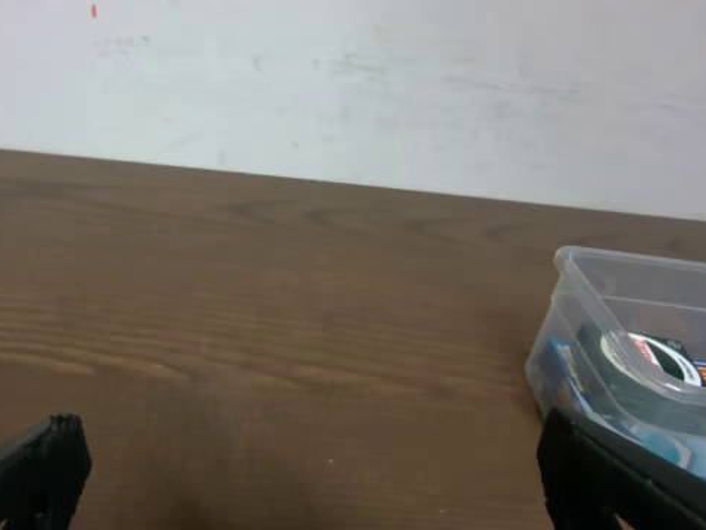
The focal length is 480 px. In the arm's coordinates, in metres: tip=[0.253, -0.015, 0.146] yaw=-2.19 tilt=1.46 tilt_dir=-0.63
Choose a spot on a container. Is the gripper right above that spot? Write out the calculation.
Container: pixel (646, 302)
Going straight down, the gripper lands: below the image
Gap right in the image ≈ 0.256 m
Gap up in the image ≈ 0.208 m
Image right, in the arm's axes = (cos(yaw), sin(yaw)) = (cos(-2.19), sin(-2.19)) = (-0.580, -0.814)
Image up, in the arm's axes = (-sin(yaw), cos(yaw)) = (0.814, -0.580)
Move = gap right × image right + gap up × image up = 0.256 × (-0.580, -0.814) + 0.208 × (0.814, -0.580) = (0.021, -0.329) m
New position = tip + move = (0.253, -0.015) + (0.021, -0.329) = (0.274, -0.344) m
Length of the move = √(0.021² + (-0.329)²) = 0.330 m
Lined up (within 0.02 m)? 0.330 ≥ 0.02, so no
